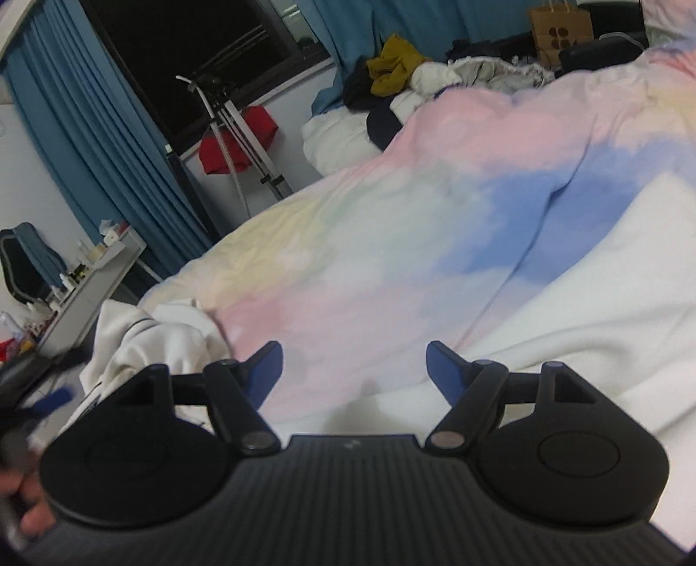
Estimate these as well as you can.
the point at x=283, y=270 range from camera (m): 0.447
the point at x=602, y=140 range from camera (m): 0.301
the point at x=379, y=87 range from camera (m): 1.006
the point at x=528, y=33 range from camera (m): 1.103
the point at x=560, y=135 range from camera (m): 0.325
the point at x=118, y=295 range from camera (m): 1.717
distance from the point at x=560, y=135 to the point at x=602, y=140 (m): 0.063
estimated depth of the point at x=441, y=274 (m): 0.282
